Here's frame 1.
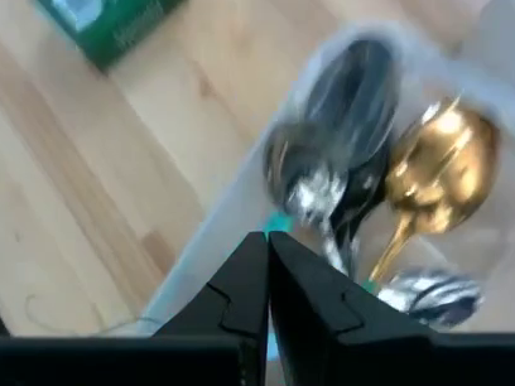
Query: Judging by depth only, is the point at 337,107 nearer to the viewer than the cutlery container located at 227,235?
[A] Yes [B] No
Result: [A] Yes
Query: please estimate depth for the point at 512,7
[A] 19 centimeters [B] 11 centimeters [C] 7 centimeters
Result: [A] 19 centimeters
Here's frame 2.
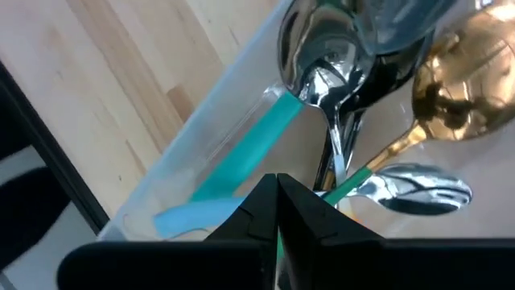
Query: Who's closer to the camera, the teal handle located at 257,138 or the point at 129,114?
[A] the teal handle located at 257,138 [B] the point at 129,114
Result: [A] the teal handle located at 257,138
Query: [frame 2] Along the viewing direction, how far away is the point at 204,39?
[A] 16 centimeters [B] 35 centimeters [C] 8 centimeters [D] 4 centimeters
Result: [A] 16 centimeters
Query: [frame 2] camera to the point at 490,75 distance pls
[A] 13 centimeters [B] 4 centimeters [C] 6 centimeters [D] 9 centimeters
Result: [D] 9 centimeters
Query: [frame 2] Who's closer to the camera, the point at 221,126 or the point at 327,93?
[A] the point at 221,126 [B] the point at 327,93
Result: [B] the point at 327,93
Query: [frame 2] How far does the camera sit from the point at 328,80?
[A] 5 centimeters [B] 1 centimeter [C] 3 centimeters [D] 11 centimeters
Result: [D] 11 centimeters
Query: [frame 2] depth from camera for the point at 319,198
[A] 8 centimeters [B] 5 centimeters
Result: [A] 8 centimeters
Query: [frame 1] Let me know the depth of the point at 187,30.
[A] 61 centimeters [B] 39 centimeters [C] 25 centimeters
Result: [C] 25 centimeters
